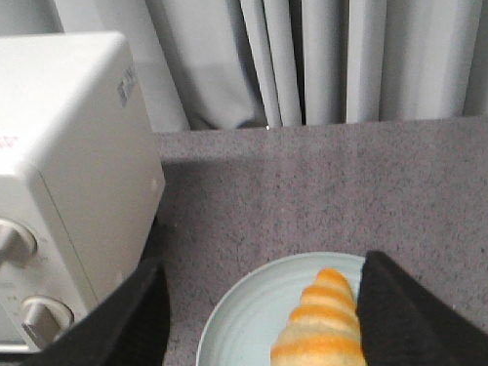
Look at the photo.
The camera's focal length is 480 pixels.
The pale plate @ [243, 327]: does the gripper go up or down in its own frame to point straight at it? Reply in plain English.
To aim directly at the pale plate @ [243, 327], the end effector must shift, in its own frame, down.
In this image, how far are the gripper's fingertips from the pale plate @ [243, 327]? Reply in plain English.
Distance from the claw tips to the pale plate @ [243, 327] is estimated at 30.9 centimetres.
